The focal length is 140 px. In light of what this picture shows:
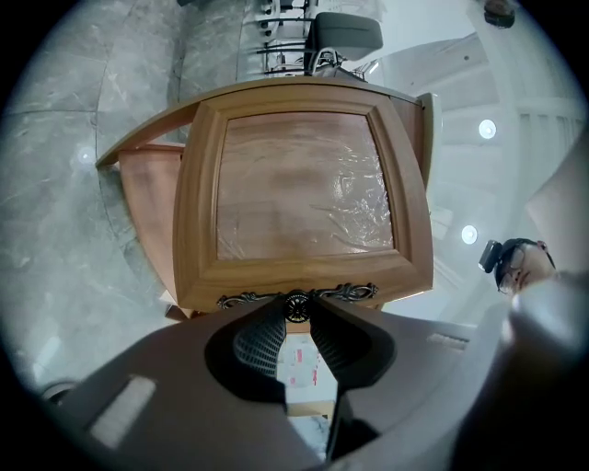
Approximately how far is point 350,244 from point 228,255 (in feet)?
0.409

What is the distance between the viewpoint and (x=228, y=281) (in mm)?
126

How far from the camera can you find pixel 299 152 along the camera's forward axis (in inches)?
5.46

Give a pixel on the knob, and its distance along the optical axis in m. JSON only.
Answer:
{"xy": [296, 304], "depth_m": 0.097}

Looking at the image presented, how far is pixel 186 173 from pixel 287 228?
0.441 ft

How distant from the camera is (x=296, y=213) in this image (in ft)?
0.446

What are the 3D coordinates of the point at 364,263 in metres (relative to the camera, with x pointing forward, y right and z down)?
(0.126, 0.067, 0.031)

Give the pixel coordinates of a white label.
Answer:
[300,358]

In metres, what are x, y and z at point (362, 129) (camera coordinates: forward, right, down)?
(0.142, 0.083, -0.129)

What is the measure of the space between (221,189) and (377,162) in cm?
18.1

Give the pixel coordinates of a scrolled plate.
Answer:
(354, 292)

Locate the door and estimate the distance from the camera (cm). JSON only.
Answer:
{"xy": [198, 212], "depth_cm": 13.2}

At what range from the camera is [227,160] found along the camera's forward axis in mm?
139

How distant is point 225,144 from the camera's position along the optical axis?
140mm

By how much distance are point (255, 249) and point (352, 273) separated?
0.319 feet

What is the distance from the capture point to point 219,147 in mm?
138

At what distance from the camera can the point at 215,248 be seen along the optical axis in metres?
0.136

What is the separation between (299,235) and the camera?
134 mm
